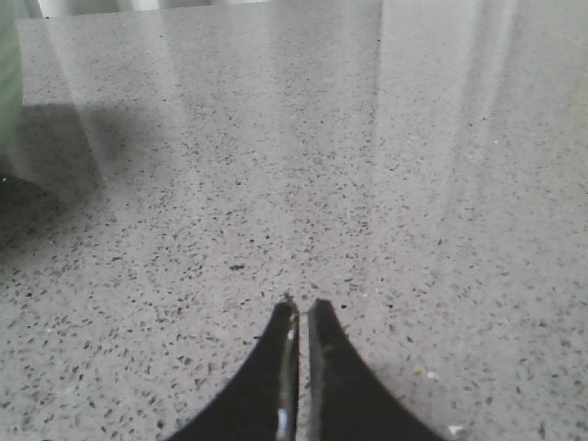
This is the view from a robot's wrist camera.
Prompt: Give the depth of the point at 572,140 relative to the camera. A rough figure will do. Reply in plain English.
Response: About 10 inches.

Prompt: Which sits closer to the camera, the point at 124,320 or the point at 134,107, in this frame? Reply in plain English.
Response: The closer one is the point at 124,320.

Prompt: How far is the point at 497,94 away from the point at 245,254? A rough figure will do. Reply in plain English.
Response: It's about 9 inches.

